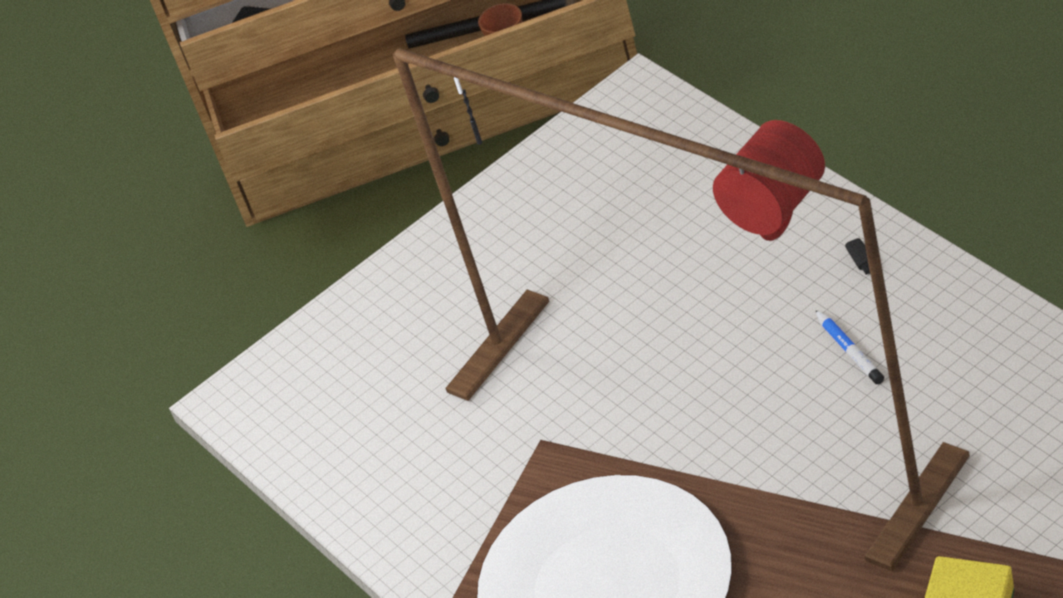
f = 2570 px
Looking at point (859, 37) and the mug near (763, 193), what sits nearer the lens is the mug near (763, 193).
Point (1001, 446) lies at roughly 2.60 meters from the camera.
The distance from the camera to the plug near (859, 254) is 2.81 meters.
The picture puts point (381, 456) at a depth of 2.78 meters.
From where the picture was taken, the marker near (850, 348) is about 2.72 meters away.
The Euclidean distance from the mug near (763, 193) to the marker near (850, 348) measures 0.43 meters.
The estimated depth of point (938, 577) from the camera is 2.46 meters.
